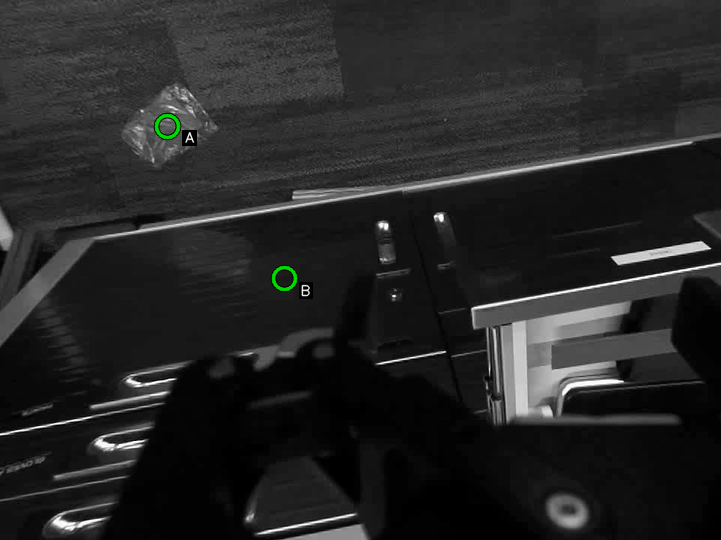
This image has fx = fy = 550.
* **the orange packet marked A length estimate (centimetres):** 19
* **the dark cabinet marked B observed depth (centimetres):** 86
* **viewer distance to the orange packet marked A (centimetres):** 120
